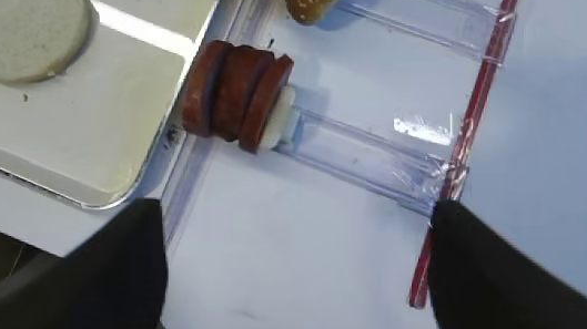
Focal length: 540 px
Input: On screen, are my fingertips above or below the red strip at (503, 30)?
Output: The fingertips appear below the red strip at (503, 30) in the image.
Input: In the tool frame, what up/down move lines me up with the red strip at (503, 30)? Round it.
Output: In the tool frame, the vertical correction needed to align with the red strip at (503, 30) is 0.03 meters down.
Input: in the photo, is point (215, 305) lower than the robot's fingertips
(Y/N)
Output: Y.
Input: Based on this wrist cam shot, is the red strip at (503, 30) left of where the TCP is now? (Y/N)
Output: N.
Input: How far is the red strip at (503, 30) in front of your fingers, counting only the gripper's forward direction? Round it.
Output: In the gripper's forward direction, the gap from the tips to the red strip at (503, 30) measures 0.28 meters.
